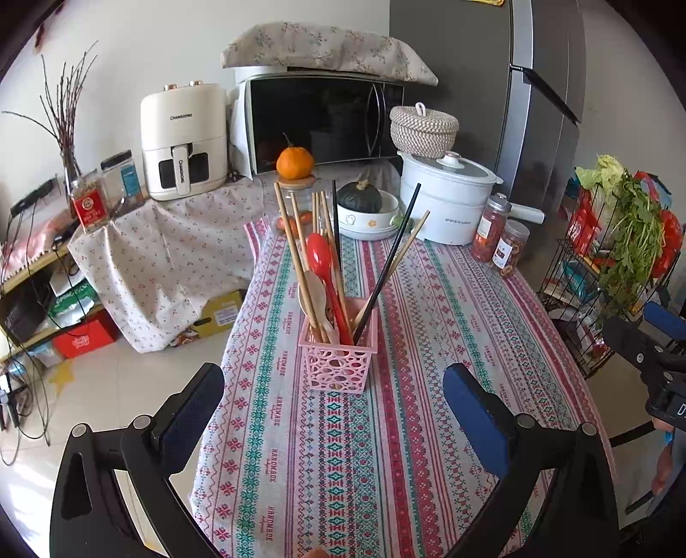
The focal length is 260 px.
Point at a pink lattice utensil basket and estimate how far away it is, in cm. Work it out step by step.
Position in the image: (340, 362)
Endpoints: (303, 350), (377, 350)
Span in the image = 377 - 303 = 74 px
True span ~ 7.6 cm
Depth = focal length * true span / span in the image = 260 * 7.6 / 74 = 26.7 cm
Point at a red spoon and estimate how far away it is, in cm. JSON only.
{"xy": [320, 258], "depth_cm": 27.9}
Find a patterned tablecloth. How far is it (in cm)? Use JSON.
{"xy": [386, 451], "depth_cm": 25.8}
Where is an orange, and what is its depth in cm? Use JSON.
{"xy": [295, 163], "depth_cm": 49.9}
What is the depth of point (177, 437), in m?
0.06
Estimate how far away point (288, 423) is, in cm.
28.3
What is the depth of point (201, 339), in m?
0.74
